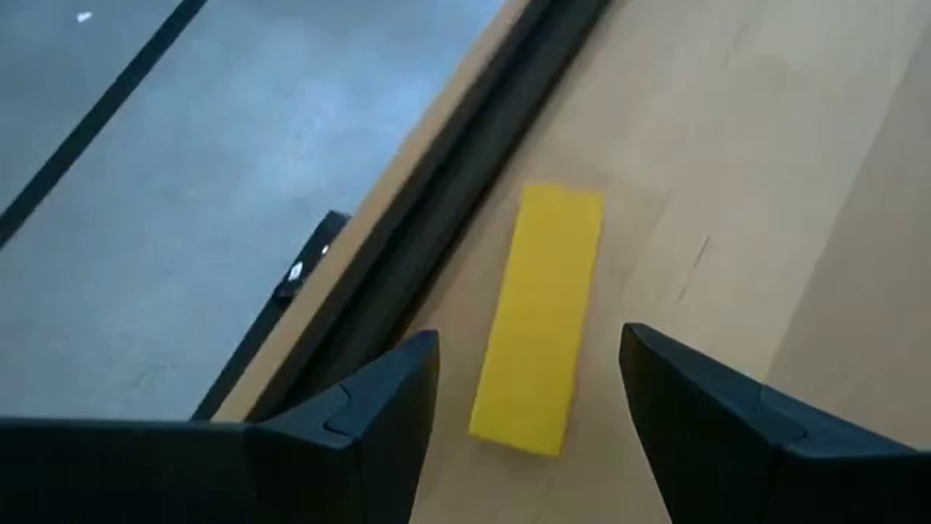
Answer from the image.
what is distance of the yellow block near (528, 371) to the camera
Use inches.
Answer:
5.2 in
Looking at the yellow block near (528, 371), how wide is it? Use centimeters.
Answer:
2.5 cm
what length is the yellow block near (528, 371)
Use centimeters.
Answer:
7.8 cm
